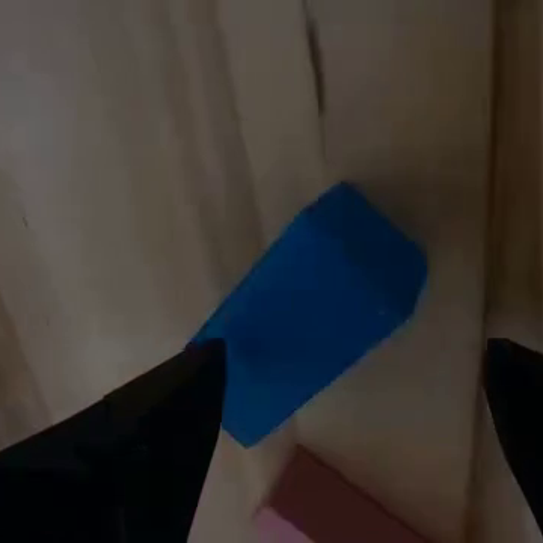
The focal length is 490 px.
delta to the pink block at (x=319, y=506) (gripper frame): left 1.1 cm, down 5.8 cm, forward 1.6 cm
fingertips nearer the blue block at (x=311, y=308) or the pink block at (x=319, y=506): blue block
